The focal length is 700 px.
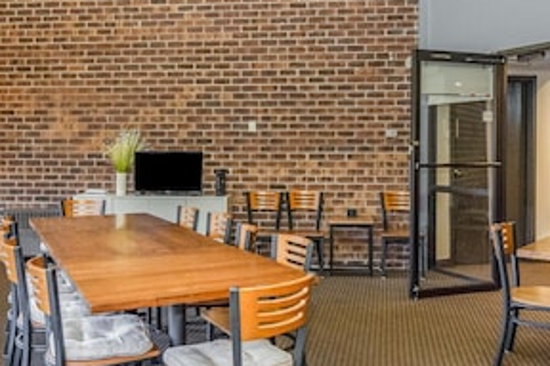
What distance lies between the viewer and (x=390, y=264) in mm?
7297

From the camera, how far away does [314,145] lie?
288 inches

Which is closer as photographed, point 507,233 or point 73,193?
point 507,233

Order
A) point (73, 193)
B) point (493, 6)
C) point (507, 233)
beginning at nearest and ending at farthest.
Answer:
point (507, 233)
point (493, 6)
point (73, 193)

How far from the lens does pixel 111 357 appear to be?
119 inches

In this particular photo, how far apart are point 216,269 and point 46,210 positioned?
4.68 meters

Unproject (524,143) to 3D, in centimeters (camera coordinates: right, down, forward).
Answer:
(301, -49, 857)

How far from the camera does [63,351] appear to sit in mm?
2945

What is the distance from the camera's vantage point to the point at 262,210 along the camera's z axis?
7262mm

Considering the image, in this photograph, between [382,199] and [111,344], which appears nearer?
[111,344]

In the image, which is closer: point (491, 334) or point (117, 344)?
point (117, 344)

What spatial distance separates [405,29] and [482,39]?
38.0 inches

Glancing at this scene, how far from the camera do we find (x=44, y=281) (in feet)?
9.50

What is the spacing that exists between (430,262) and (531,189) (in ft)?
7.68

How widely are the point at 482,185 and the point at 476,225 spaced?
1.56ft

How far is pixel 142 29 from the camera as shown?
728 cm

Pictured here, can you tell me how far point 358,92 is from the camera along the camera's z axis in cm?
724

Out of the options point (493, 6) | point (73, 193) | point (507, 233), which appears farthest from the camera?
point (73, 193)

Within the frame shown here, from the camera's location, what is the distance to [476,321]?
17.6 ft

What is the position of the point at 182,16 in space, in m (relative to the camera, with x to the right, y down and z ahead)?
(-0.99, -1.78, 7.26)

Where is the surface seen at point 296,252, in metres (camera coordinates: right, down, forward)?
(0.11, 0.35, 3.64)

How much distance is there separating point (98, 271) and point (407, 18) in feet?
16.6

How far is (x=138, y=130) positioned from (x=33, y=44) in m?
1.47
